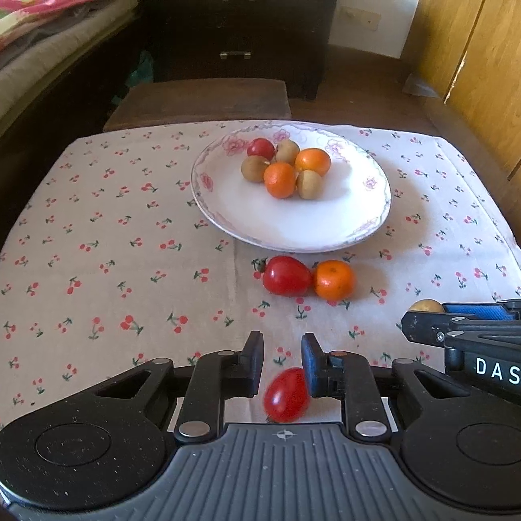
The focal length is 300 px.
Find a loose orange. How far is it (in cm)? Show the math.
Pixel: (334, 279)
Opposite edges: (334, 259), (334, 302)
Size in pixels = 302 − 259 = 43 px
True size ≈ 3.3 cm
Depth = focal length × true size / size in pixels = 300 × 3.3 / 43 = 23.0 cm
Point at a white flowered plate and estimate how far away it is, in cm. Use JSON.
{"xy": [285, 225], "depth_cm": 26.7}
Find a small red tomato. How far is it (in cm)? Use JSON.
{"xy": [285, 395], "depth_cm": 17.1}
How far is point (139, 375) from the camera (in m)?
0.085
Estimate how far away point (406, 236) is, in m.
0.281
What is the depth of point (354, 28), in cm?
95.9
